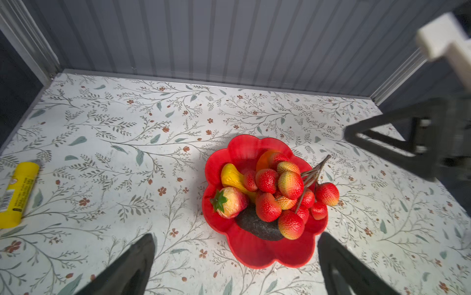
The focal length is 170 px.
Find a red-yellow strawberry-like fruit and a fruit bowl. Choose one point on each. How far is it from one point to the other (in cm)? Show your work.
Red-yellow strawberry-like fruit: pixel (290, 221), depth ≈ 24.9 cm
Fruit bowl: pixel (257, 252), depth ≈ 28.0 cm
Difference in the image plane ≈ 7.6 cm
Depth difference = 28.0 - 24.9 = 3.1 cm
Straight-line distance = sqrt(difference in the image plane^2 + depth difference^2) = sqrt(7.6^2 + 3.1^2) = 8.2 cm
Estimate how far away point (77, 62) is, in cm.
47.4
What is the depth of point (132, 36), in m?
0.445
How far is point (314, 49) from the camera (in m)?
0.551
